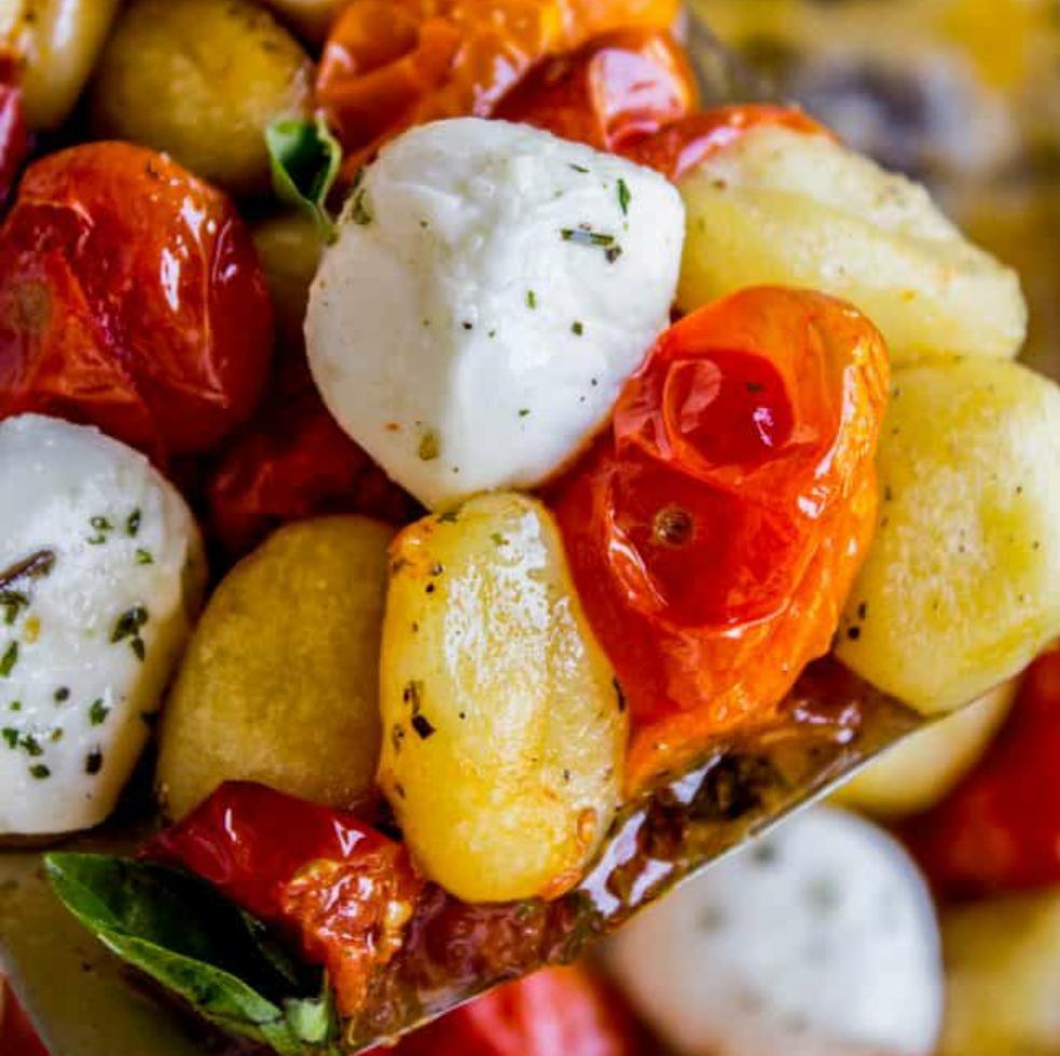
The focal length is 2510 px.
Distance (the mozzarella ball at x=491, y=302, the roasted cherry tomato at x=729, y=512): 19 millimeters
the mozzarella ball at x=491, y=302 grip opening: 24 millimeters
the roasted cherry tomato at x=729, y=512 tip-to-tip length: 32 millimeters
